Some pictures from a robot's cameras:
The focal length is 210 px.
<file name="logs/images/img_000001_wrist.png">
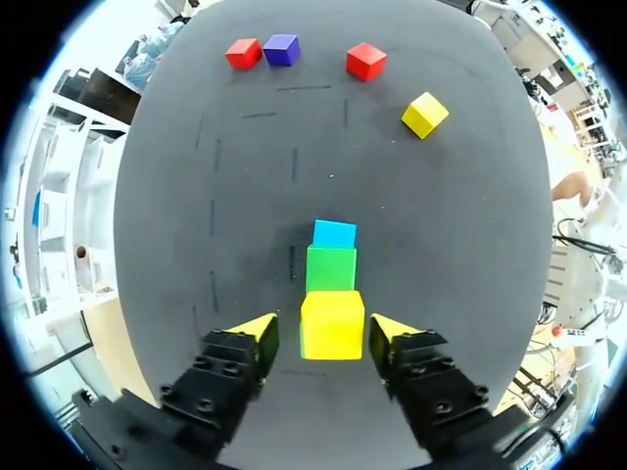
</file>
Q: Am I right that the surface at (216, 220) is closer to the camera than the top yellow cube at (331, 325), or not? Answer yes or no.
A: no
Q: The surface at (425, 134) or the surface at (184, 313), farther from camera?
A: the surface at (184, 313)
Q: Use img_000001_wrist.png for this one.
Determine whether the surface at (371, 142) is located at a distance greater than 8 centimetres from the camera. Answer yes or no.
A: yes
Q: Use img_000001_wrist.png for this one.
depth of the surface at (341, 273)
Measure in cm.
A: approx. 12.1 centimetres
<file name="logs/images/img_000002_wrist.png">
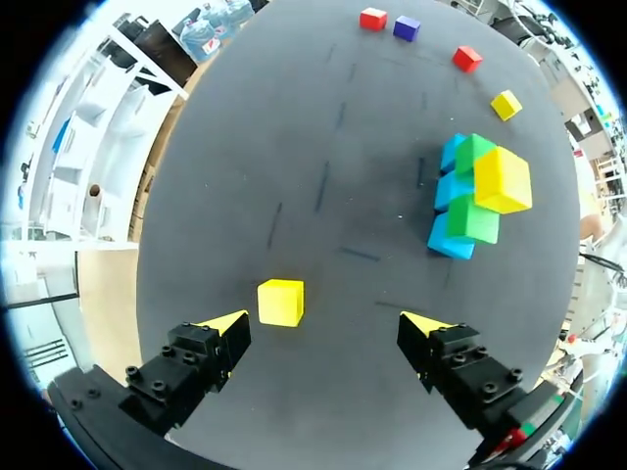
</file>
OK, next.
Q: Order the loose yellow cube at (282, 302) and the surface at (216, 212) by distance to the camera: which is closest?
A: the loose yellow cube at (282, 302)
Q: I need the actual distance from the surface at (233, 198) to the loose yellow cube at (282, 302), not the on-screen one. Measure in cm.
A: approx. 10.9 centimetres
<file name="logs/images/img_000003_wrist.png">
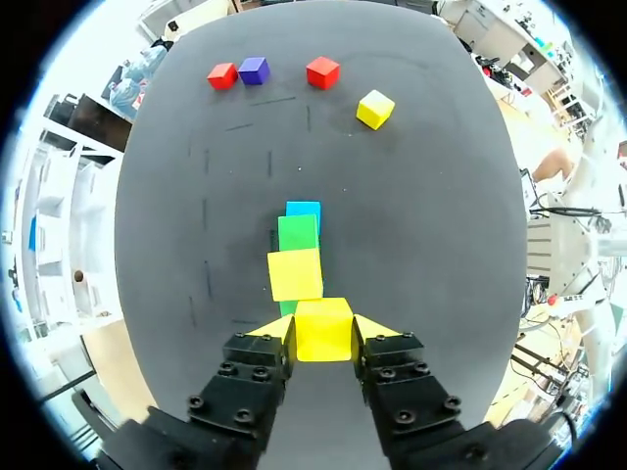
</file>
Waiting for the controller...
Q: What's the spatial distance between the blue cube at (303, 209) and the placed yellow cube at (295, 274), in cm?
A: approx. 7.7 centimetres
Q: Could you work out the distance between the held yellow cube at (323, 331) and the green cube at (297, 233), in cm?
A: approx. 7.7 centimetres
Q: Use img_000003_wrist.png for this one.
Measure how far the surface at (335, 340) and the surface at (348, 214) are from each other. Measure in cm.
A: approx. 14.0 centimetres
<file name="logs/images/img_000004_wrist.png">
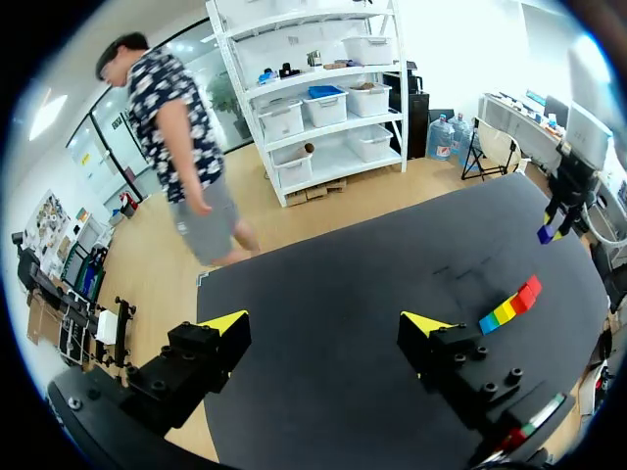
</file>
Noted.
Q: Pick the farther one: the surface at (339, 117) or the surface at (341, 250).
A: the surface at (339, 117)
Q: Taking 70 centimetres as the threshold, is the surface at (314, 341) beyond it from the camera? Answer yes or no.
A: no
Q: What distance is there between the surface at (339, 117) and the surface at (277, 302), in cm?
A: approx. 130.4 centimetres
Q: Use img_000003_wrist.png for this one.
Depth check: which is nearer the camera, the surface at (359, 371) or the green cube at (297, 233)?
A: the surface at (359, 371)
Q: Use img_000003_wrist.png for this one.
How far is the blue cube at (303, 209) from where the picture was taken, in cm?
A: approx. 18.2 centimetres
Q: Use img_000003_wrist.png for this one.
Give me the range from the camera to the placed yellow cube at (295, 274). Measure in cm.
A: approx. 12.2 centimetres
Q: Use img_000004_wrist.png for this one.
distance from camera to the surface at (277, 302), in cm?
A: approx. 38.8 centimetres
